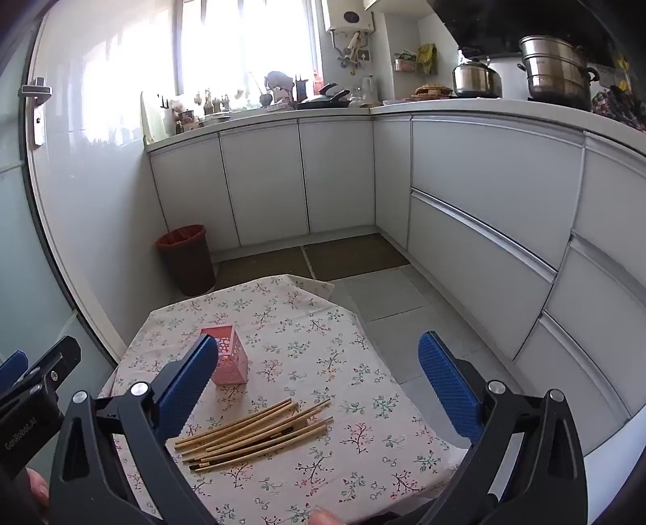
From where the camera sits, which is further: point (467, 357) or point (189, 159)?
point (189, 159)

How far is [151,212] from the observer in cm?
102.7

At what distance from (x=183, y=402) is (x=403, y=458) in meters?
0.368

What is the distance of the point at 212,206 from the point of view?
1222 mm

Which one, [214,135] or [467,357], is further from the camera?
[214,135]

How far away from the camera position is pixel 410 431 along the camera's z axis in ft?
1.048

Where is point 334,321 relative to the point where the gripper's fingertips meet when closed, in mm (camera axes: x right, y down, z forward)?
(35, 90, 441)

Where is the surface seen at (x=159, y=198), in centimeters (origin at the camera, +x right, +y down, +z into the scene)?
(-86.8, -36.9, 111.6)

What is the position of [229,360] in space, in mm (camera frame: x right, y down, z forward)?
(-156, 163, 394)

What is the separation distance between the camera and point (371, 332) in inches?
34.34

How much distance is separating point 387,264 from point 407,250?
0.132 m

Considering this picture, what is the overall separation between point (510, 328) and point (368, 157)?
110.0 cm

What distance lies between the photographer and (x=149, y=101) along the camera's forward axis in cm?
88.9

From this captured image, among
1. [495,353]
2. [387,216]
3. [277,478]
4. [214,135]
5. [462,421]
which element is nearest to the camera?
[462,421]

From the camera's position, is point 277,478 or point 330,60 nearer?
point 277,478

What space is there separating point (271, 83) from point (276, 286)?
1.287 meters

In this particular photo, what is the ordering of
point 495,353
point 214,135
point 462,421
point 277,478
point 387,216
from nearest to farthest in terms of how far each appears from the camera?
point 462,421
point 277,478
point 495,353
point 214,135
point 387,216

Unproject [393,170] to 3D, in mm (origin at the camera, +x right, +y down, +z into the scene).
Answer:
(363, -465, 1103)

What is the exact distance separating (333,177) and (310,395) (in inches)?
44.93

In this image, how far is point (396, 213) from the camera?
118.6cm

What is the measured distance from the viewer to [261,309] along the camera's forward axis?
2.042 ft

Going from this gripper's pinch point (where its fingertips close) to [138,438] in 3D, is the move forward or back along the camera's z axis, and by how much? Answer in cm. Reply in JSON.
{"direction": "back", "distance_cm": 8.7}

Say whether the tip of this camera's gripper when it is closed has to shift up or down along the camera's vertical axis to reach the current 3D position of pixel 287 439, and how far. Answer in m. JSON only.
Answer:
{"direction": "down", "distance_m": 0.244}

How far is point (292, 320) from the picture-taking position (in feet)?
1.924

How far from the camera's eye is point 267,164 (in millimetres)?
1180

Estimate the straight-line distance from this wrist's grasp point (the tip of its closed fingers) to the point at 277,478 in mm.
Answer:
325

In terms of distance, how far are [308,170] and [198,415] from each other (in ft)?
3.900
